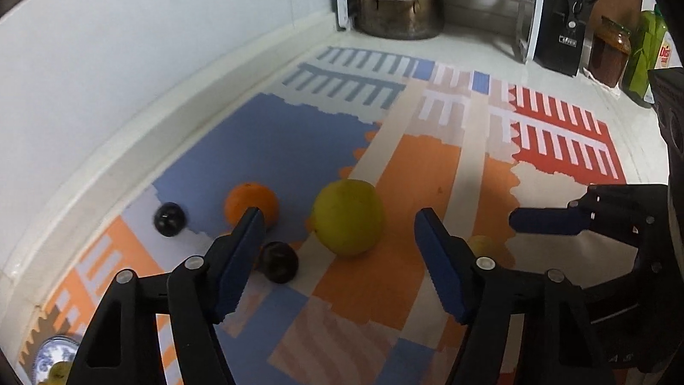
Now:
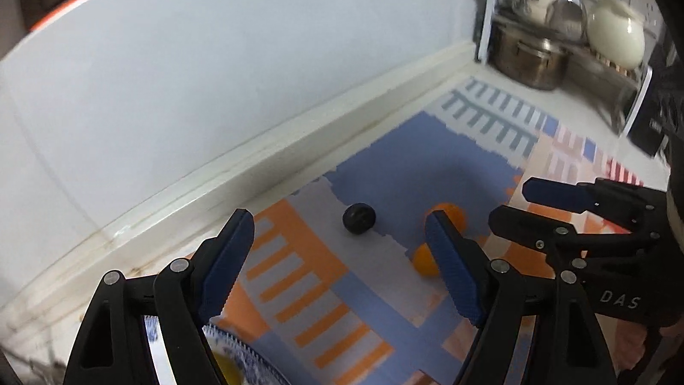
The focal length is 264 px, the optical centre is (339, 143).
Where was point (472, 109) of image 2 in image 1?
[322, 76]
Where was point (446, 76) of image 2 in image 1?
[298, 52]
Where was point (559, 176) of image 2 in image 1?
[436, 119]
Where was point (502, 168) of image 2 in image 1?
[351, 127]
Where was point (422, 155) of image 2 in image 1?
[250, 138]
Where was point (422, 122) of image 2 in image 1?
[255, 104]
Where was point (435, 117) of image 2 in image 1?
[272, 95]
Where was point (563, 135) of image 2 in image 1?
[442, 75]
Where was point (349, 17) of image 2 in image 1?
[148, 20]
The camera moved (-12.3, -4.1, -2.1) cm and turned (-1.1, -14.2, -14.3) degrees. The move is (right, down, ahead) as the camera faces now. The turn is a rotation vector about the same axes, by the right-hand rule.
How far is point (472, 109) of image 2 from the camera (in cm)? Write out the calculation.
Match in image 1: (322, 76)
Lens distortion: too large to triangulate
Depth ≈ 38.5 cm
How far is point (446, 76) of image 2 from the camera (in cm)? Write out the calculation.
Match in image 1: (298, 52)
Lens distortion: too large to triangulate
Depth ≈ 45.5 cm
